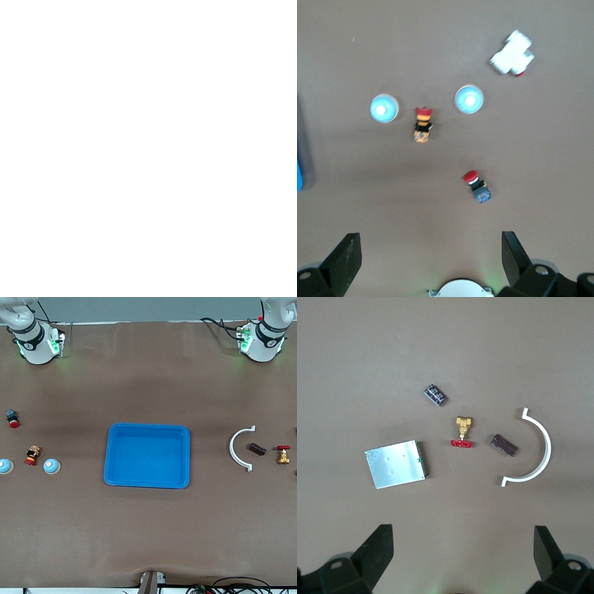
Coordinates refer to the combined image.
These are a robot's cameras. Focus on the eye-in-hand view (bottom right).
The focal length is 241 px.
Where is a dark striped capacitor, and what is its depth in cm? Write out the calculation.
Position in the image: (436, 395)
Endpoints: (427, 387), (443, 402)
Size in the image = √((443 − 427)² + (402 − 387)²) = 22 px
Physical size ≈ 5.0 cm
Distance = focal length × physical size ÷ size in the image = 241 × 5.0 ÷ 22 = 54.8 cm
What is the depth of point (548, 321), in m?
0.54
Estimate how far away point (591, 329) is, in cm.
54.1
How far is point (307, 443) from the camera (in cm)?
62.2
